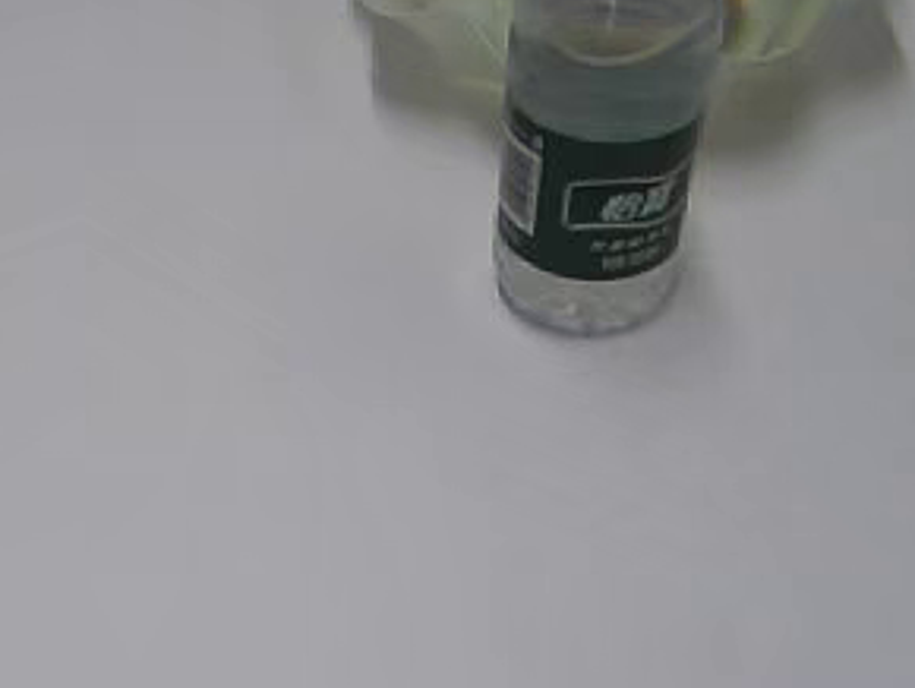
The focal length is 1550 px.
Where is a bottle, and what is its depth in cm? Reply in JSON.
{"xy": [619, 4], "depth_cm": 41.5}
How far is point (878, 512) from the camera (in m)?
0.44
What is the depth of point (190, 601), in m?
0.43
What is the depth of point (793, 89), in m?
0.57
